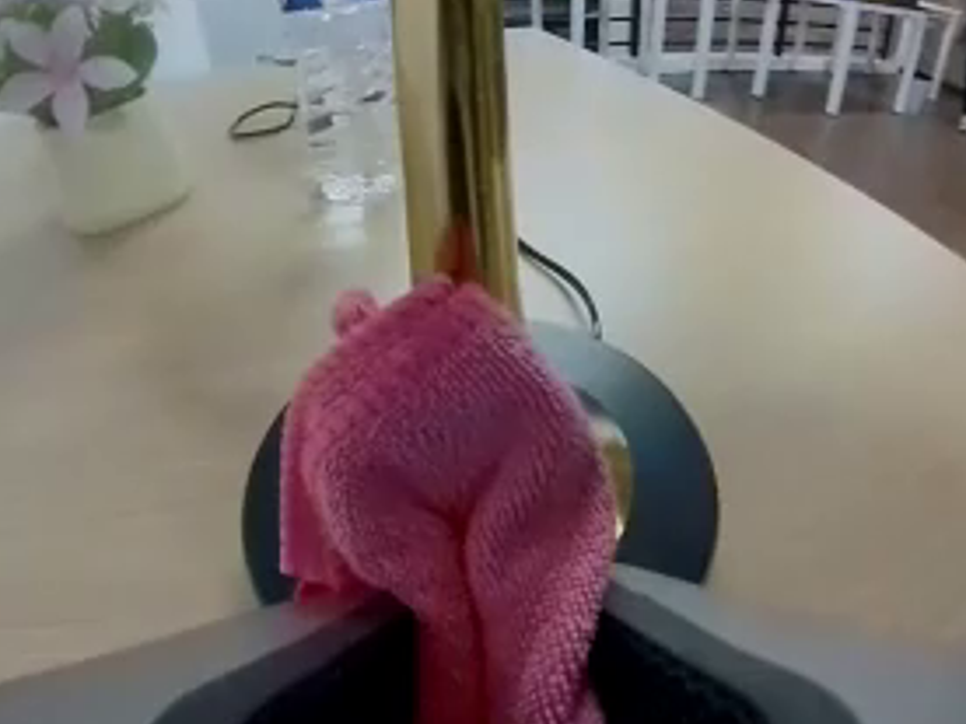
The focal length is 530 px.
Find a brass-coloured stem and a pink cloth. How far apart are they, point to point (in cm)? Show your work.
Brass-coloured stem: at (449, 36), depth ≈ 8.7 cm
Pink cloth: at (442, 466), depth ≈ 9.8 cm
Offset in the image plane ≈ 7.9 cm
Depth offset = 9.8 − 8.7 = 1.1 cm
Straight-line distance = √(offset in the image plane² + depth offset²) = √(7.9² + 1.1²) = 8.0 cm
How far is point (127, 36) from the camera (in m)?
0.27
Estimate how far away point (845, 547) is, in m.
0.14
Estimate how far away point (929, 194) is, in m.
1.95
